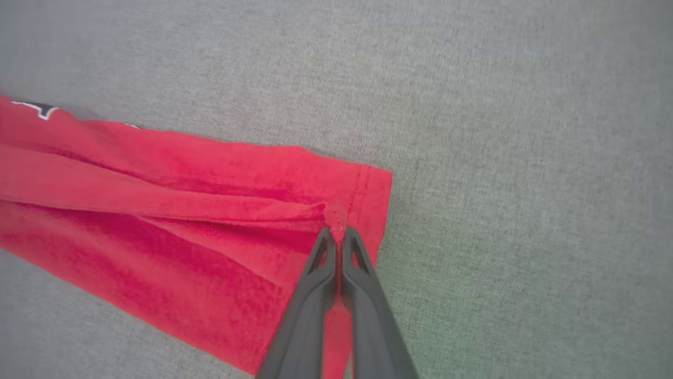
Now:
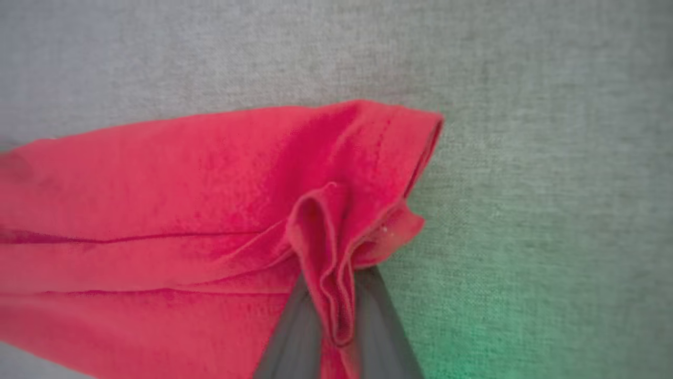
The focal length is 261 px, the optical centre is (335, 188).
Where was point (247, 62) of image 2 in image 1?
[287, 118]
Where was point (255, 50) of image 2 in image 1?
[294, 113]
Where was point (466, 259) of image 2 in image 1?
[384, 264]
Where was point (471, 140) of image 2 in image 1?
[401, 197]
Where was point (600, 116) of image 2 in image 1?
[471, 201]
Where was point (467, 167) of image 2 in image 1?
[396, 211]
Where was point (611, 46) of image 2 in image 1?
[486, 166]
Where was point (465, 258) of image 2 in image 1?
[384, 263]
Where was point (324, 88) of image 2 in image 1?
[329, 147]
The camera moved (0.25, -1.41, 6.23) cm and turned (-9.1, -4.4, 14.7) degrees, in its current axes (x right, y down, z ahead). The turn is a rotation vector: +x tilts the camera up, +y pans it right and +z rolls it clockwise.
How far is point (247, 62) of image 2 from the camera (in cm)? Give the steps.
Same point in image 1: (287, 118)
Lens distortion: small
With the camera's turn undone = (287, 118) rotated by (9.1, 4.4, -14.7) degrees = (283, 86)
Disparity in x = 283 − 247 = 36 px
Pixels from centre = 283 − 335 = -52 px
Depth = (focal length × move right − pixels from centre × move ahead) / disparity = (261 × 0.25 − (-52) × 6.23) / 36 = (65.25 − (-323.96)) / 36 = 389.21 / 36 = 10.8 cm
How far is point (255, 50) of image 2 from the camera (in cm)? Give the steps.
Same point in image 1: (294, 113)
Lens distortion: small
With the camera's turn undone = (294, 113) rotated by (9.1, 4.4, -14.7) degrees = (289, 78)
Disparity in x = 289 − 255 = 34 px
Pixels from centre = 289 − 335 = -46 px
Depth = (focal length × move right − pixels from centre × move ahead) / disparity = (261 × 0.25 − (-46) × 6.23) / 34 = (65.25 − (-286.58)) / 34 = 351.83 / 34 = 10.3 cm
